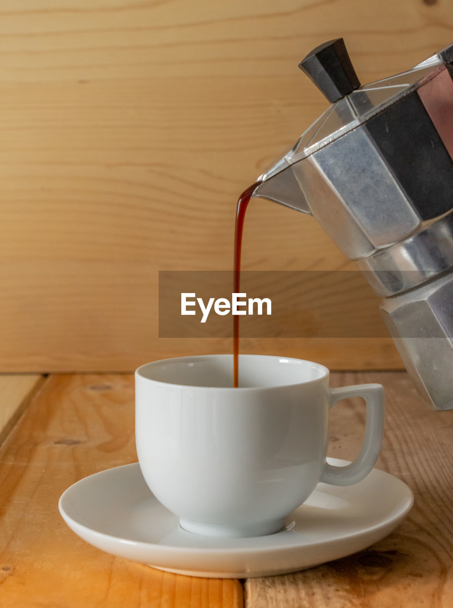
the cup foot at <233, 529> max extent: 0.041 m
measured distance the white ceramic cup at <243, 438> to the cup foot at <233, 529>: 0.042 m
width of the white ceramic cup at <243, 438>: 0.099 m
